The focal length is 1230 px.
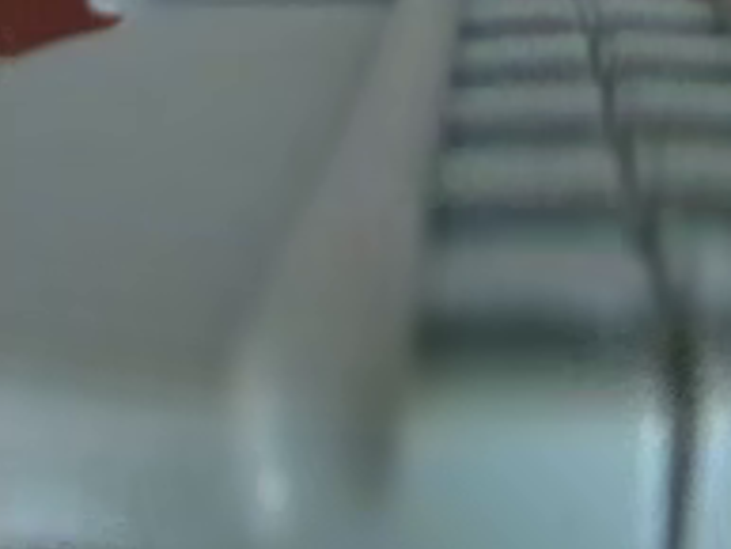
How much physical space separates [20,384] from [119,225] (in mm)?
12

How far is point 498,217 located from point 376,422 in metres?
0.01

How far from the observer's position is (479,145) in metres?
0.07

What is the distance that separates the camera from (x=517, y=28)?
3.43 inches

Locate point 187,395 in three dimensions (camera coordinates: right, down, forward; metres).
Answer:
(-0.006, 0.004, 0.046)

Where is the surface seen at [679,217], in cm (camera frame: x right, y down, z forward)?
(1.5, -0.3, 5.7)

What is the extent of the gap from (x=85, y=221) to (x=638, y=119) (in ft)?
0.10

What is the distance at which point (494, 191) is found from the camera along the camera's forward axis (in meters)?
0.06

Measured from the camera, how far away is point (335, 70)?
7.6 centimetres

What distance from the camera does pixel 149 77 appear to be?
74mm

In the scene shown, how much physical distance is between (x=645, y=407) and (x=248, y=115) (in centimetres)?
3.2

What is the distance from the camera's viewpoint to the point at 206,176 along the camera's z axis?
0.06 meters

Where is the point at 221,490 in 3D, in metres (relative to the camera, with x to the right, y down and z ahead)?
(-0.005, 0.008, 0.047)

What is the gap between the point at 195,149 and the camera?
64 millimetres

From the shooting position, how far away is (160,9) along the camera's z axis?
87 millimetres

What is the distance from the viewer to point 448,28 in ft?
0.27
